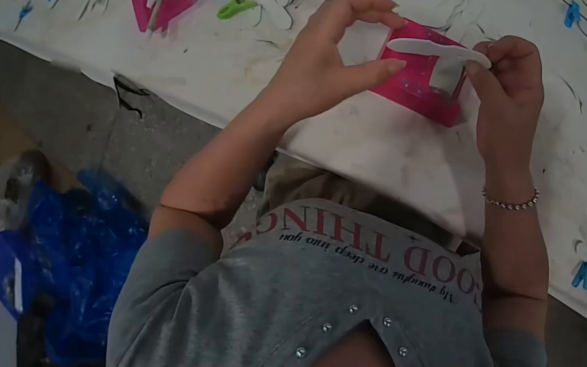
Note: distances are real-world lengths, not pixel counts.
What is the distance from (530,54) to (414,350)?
25.9 cm

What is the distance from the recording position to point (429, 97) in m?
0.33

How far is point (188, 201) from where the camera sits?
1.078ft

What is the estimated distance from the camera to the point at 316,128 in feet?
1.26

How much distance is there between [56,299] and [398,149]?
5.140 ft

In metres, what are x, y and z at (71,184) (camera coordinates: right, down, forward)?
(-1.100, -0.017, 1.295)

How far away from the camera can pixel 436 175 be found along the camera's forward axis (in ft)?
1.17

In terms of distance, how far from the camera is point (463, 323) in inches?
8.87

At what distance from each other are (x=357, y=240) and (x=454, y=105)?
0.685 ft

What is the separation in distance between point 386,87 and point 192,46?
10.70 inches

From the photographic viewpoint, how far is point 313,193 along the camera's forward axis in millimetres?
461

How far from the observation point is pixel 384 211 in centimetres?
44.9

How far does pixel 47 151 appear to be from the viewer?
1.41 metres

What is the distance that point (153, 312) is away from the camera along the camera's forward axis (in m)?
0.19

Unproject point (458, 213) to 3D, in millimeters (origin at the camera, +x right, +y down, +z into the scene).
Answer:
(202, 35, 354)

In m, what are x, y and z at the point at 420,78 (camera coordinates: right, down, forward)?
(0.140, -0.120, 0.324)
